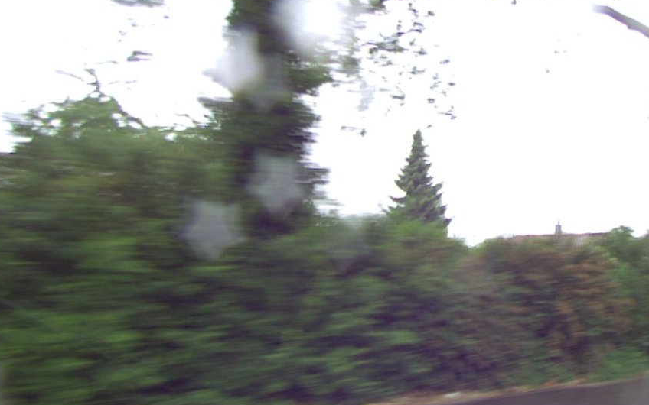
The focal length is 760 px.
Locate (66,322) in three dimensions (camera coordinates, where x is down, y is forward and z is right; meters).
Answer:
(0.94, 6.36, -2.05)

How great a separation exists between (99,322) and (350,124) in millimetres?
11311

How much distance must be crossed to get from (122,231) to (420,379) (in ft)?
12.2

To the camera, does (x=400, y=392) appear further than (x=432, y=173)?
No

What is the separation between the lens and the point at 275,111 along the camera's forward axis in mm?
8060

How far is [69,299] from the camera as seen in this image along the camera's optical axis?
6.47 metres

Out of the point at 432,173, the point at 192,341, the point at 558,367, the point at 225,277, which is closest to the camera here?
the point at 192,341

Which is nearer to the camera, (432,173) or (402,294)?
(402,294)

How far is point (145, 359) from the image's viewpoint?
23.6 feet

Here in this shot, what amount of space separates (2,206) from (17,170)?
2.92 feet

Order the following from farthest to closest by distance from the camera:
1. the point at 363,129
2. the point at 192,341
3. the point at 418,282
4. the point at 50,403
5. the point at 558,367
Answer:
1. the point at 363,129
2. the point at 558,367
3. the point at 418,282
4. the point at 192,341
5. the point at 50,403

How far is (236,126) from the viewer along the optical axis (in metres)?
7.80

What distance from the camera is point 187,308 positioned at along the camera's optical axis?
7.25m

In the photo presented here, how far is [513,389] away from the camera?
9109 millimetres

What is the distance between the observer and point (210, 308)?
7337 mm

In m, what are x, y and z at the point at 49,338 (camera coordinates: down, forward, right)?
(1.02, 6.10, -2.10)

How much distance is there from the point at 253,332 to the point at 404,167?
43923 millimetres

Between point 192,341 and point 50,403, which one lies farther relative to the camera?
point 192,341

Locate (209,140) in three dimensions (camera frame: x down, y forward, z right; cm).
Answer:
(-62, 830, -118)

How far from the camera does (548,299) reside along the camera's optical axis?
33.0ft

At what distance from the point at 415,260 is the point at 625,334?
4772 mm

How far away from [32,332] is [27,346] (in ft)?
0.74

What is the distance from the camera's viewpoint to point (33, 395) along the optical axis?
21.6ft
